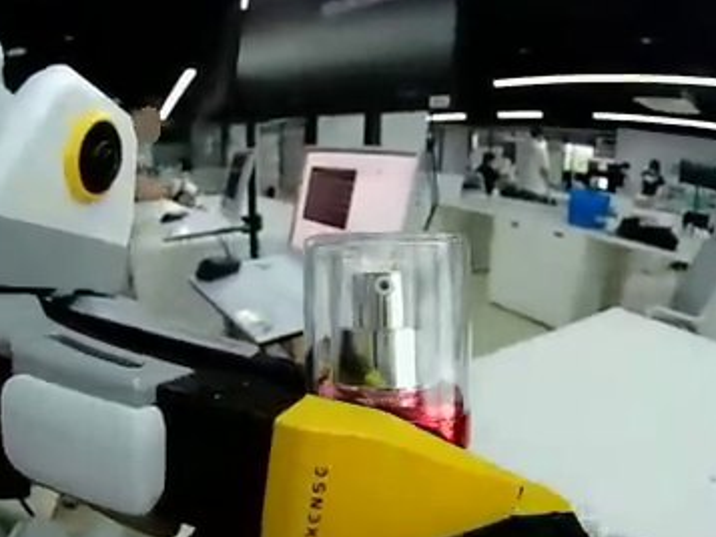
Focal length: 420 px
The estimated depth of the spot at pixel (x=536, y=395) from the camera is 63.9 centimeters.
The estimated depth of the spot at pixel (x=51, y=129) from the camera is 8.8 centimeters.
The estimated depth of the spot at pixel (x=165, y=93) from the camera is 438.6 centimeters.
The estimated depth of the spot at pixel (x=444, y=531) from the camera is 6.5 centimeters.
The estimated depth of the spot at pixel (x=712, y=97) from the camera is 369.6 centimeters.
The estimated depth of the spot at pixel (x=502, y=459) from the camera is 48.8 centimeters.
